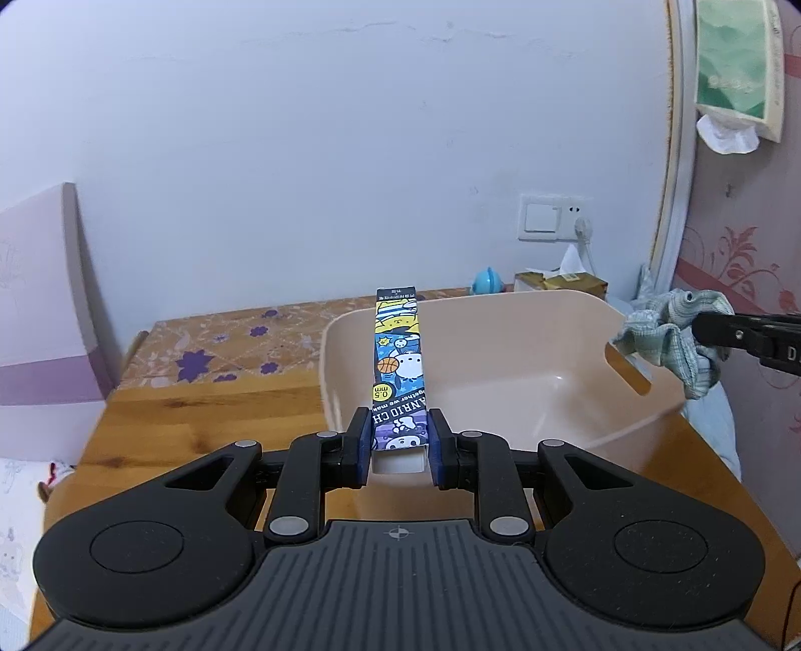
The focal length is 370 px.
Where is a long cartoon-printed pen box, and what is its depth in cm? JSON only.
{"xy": [399, 350], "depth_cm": 16.9}
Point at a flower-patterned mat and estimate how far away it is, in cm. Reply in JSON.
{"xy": [225, 345], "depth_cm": 51.8}
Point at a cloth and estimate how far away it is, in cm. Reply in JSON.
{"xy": [671, 341], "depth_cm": 17.9}
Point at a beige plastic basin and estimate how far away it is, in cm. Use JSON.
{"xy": [506, 350], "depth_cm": 41.0}
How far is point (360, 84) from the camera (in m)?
0.475
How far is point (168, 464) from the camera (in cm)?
31.9
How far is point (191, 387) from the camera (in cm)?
43.0
